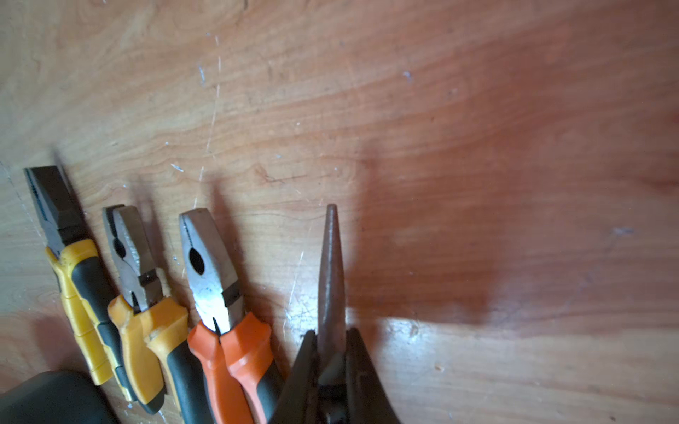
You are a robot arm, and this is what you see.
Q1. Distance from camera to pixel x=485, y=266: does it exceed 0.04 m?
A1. Yes

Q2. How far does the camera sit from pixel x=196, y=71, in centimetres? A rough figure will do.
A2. 11

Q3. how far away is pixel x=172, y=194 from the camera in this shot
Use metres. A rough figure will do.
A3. 0.13

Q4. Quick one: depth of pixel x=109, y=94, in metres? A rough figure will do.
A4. 0.13

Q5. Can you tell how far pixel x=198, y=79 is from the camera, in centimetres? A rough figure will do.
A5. 11

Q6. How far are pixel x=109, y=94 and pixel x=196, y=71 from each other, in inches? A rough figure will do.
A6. 3

